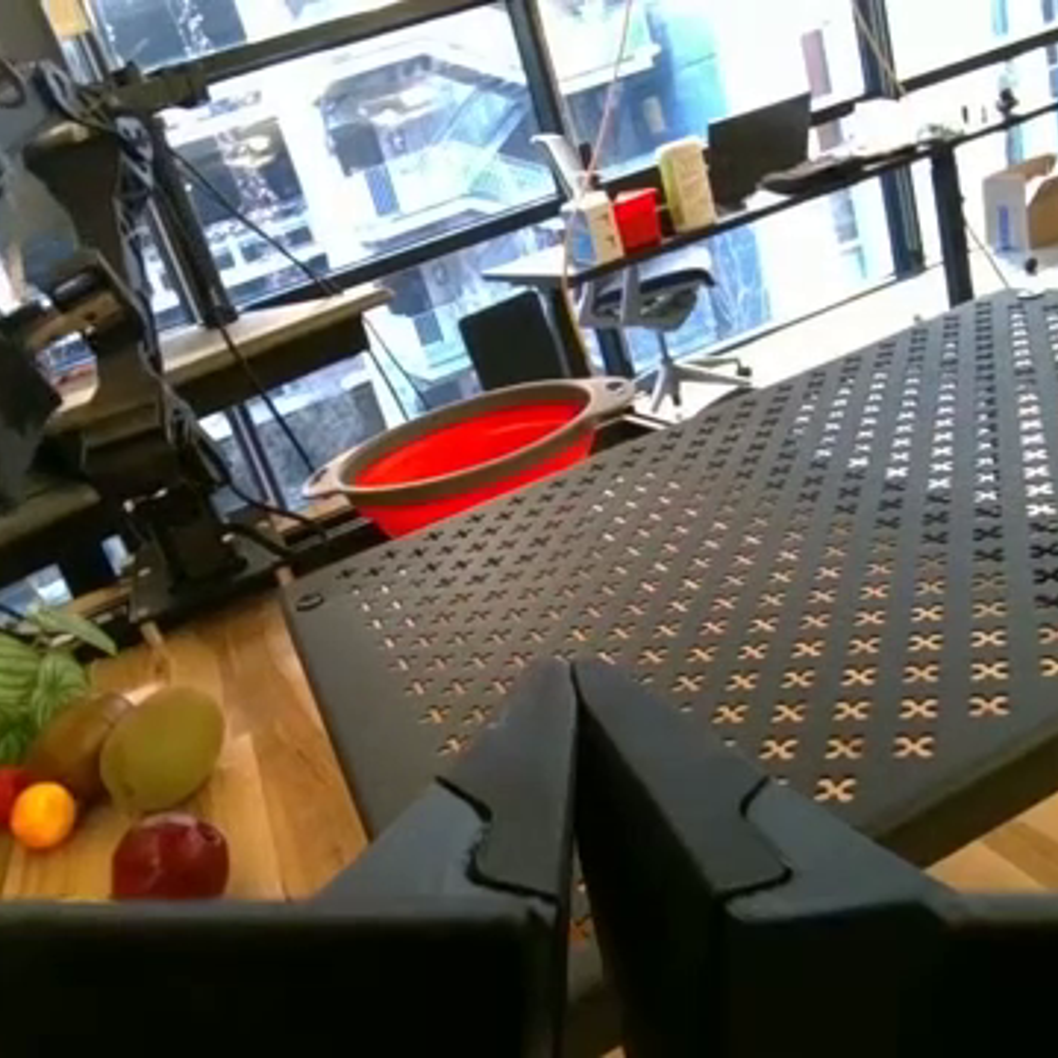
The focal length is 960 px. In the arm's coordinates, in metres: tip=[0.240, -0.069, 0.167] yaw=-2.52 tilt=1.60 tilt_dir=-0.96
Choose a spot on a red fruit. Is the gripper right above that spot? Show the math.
Red fruit: at (168, 853)
Where the gripper would land: (700, 1036)
Error right in the picture ~ -0.204 m
Error up in the picture ~ 0.237 m
Picture right, in the arm's axes = (cos(yaw), sin(yaw)) = (cos(-2.52), sin(-2.52)) = (-0.813, -0.582)
Picture up, in the arm's axes = (-sin(yaw), cos(yaw)) = (0.582, -0.813)
Move = error right * picture right + error up * picture up = -0.204 * (-0.813, -0.582) + 0.237 * (0.582, -0.813) = (0.304, -0.074) m
Target = tip + move = (0.240, -0.069) + (0.304, -0.074) = (0.544, -0.143) m
Length of the move = sqrt(0.304**2 + (-0.074)**2) = 0.313 m
Lined up (within 0.02 m)? 0.313 >= 0.02, so no
